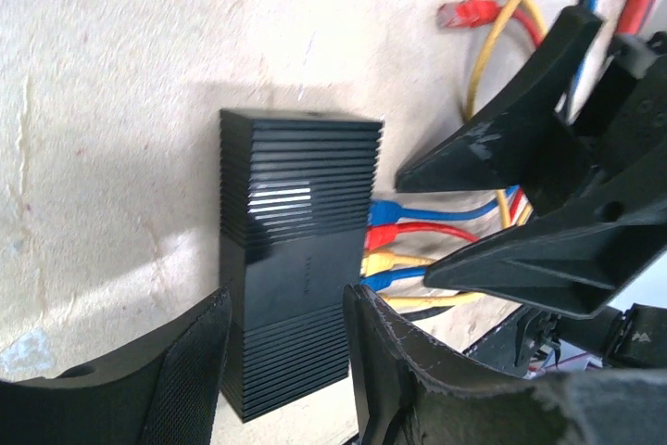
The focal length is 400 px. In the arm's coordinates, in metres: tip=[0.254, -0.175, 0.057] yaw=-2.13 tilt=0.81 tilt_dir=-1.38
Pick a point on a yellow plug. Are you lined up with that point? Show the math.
Yellow plug: pixel (382, 259)
Spot straight below the gripper: (265, 272)
Gap right in the picture ≈ 0.081 m
Gap up in the picture ≈ -0.018 m (measured parallel to the ground, though from here the point appears above the landing spot)
Picture right, in the arm's axes = (cos(yaw), sin(yaw)) = (cos(-2.13), sin(-2.13)) = (-0.531, -0.848)
Picture up, in the arm's axes = (-sin(yaw), cos(yaw)) = (0.848, -0.531)
Move = gap right · picture right + gap up · picture up = 0.081 · (-0.531, -0.848) + (-0.018) · (0.848, -0.531) = (-0.058, -0.059) m
Goal = tip + move = (0.254, -0.175) + (-0.058, -0.059) = (0.196, -0.234) m
Length of the move = √((-0.058)² + (-0.059)²) = 0.083 m
Lined up (within 0.02 m)? 0.083 ≥ 0.02, so no
